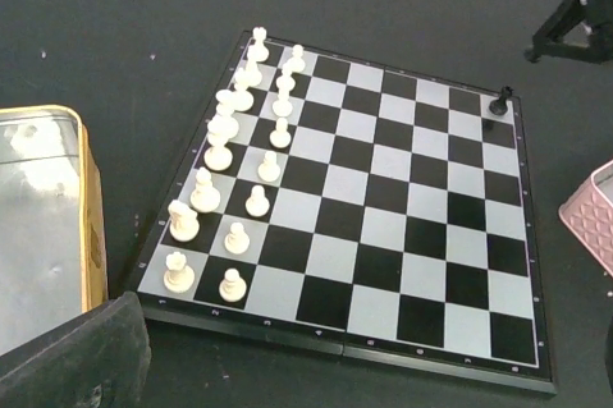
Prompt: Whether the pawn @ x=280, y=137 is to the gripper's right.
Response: No

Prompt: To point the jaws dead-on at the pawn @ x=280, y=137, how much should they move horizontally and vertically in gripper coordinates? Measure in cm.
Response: 7.8 centimetres left; 8.3 centimetres down

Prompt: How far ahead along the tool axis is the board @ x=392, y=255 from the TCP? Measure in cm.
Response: 21.6 centimetres

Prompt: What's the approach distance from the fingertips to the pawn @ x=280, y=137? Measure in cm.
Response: 28.4 centimetres

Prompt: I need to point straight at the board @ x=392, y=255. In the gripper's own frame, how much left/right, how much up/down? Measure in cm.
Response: 0.7 centimetres right; 14.3 centimetres down

